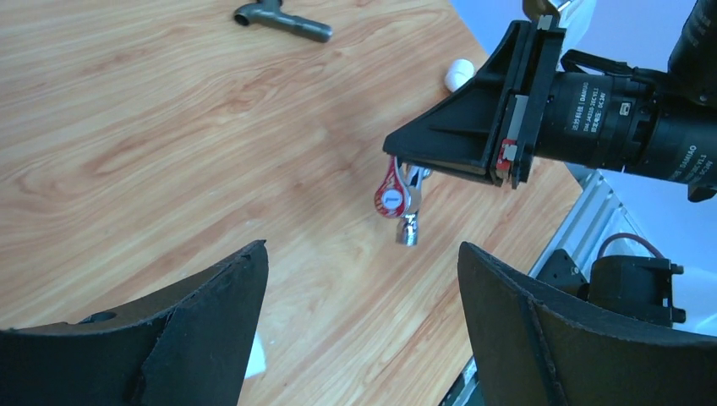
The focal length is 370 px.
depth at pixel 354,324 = 351 millimetres.
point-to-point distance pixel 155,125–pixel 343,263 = 212 millimetres.
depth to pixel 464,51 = 563 millimetres.
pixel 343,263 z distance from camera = 364 millimetres.
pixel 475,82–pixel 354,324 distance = 239 millimetres.
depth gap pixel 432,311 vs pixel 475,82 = 151 millimetres.
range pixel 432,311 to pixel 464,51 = 400 millimetres.
